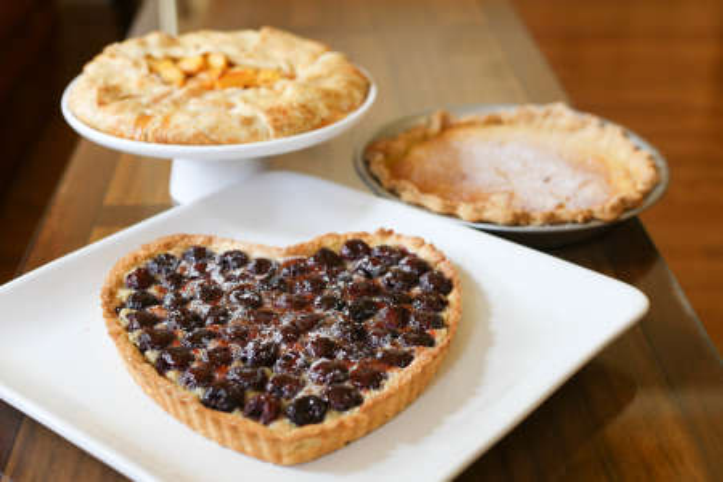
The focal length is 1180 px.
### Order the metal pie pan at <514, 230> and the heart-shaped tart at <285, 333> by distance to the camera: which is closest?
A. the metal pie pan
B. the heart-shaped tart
B. the heart-shaped tart

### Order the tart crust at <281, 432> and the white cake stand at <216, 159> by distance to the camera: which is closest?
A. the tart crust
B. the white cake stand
A. the tart crust

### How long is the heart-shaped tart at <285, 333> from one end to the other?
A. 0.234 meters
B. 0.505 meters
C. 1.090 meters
A. 0.234 meters

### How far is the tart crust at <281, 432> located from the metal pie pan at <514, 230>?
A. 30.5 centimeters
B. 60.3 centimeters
A. 30.5 centimeters

